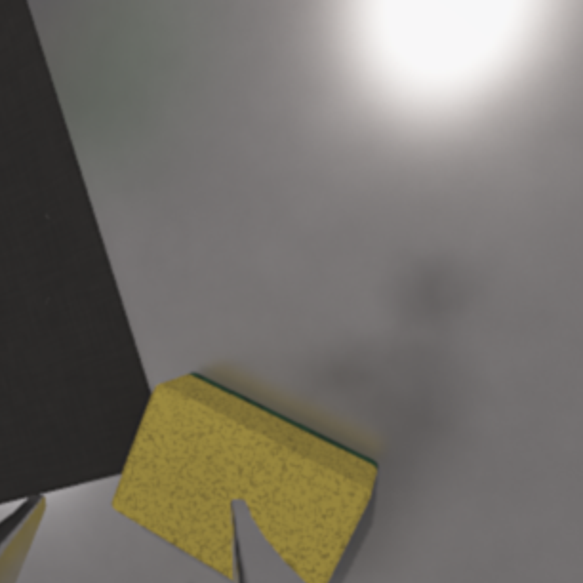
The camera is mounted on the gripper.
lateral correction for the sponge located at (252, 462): right
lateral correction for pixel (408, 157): right
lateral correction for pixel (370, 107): right
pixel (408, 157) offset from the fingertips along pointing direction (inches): 4.4
